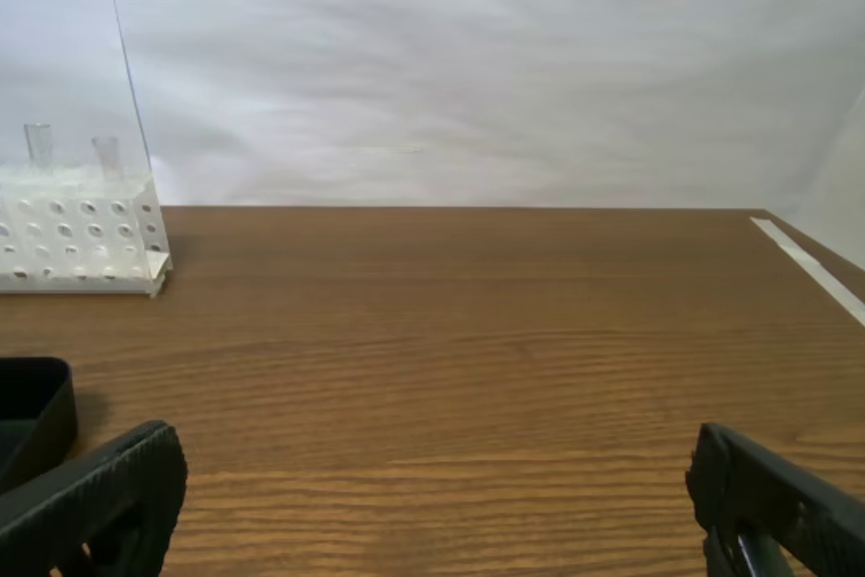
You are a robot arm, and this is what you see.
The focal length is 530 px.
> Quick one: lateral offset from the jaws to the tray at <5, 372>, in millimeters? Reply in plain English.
With respect to the gripper tips, the lateral displacement of the tray at <5, 372> is 258 millimeters left.
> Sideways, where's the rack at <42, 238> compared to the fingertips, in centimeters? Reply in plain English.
The sideways correction needed to align the end effector with the rack at <42, 238> is 32 centimeters left.
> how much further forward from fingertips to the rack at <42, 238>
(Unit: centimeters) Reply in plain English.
Along where the gripper points, the separation between its tips and the rack at <42, 238> is 27 centimeters.
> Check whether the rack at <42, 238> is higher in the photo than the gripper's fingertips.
Yes.
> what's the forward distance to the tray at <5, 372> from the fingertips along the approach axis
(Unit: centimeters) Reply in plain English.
Along where the gripper points, the separation between its tips and the tray at <5, 372> is 14 centimeters.
